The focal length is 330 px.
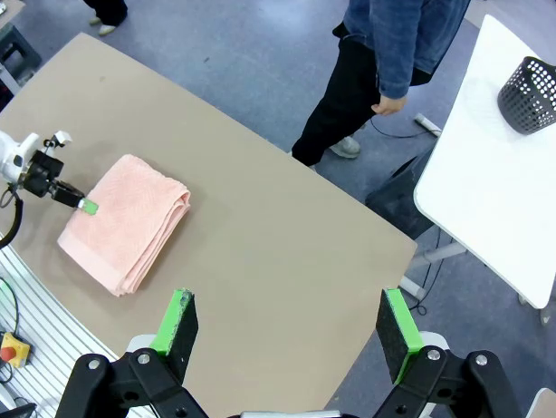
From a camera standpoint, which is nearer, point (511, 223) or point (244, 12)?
point (511, 223)

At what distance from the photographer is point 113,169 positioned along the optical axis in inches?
25.88

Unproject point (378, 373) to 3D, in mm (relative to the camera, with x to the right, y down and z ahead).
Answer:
(525, 854, 1512)

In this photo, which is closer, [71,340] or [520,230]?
[71,340]

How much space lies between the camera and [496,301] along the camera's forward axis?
164.9 centimetres

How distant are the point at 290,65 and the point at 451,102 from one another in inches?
46.87

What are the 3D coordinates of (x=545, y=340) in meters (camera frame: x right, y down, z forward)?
(1.883, 0.912, 1.608)

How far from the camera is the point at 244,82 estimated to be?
6.096ft

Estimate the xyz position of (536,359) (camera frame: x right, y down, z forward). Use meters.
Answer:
(1.775, 1.019, 1.564)

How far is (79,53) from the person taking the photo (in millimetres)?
805

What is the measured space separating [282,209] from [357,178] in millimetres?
1171

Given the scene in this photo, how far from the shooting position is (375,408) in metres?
1.452

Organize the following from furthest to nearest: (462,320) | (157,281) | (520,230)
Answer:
(462,320) → (520,230) → (157,281)

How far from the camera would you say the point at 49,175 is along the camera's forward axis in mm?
545

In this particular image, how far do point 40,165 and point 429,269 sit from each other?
178.6 cm

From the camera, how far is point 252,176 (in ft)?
2.448

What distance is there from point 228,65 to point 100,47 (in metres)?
1.164

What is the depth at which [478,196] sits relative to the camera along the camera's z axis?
2.694 feet

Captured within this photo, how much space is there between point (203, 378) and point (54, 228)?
0.490 meters

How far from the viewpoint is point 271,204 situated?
0.732 m

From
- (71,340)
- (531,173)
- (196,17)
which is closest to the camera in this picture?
(71,340)

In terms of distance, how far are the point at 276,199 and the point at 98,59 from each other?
2.242 ft
